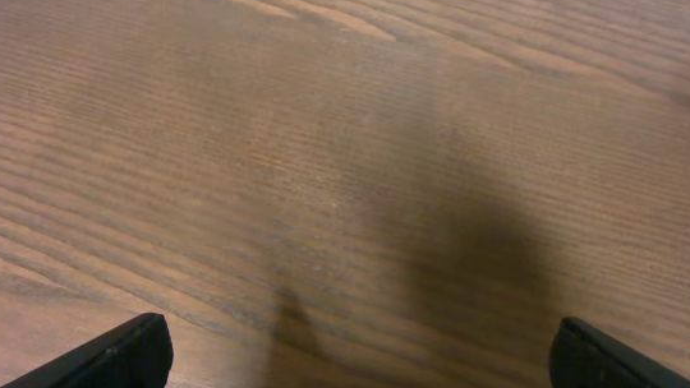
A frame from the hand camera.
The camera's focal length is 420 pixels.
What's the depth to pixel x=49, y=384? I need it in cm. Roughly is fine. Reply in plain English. Pixel x=49, y=384 sits 6 cm from the camera.
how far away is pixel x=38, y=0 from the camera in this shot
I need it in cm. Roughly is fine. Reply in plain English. Looking through the camera, pixel x=38, y=0 is about 25 cm away.
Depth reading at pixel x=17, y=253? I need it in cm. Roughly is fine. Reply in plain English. Pixel x=17, y=253 appears at a camera distance of 17 cm.
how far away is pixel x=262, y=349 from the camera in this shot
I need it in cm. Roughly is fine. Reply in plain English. Along the camera's viewing axis, pixel x=262, y=349 is 16 cm out.
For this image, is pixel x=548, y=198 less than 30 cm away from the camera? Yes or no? yes
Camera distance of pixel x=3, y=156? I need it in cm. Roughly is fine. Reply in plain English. Pixel x=3, y=156 has a depth from the camera of 20 cm.
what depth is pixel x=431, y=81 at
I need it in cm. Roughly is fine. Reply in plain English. The estimated depth of pixel x=431, y=81 from the camera is 23 cm.
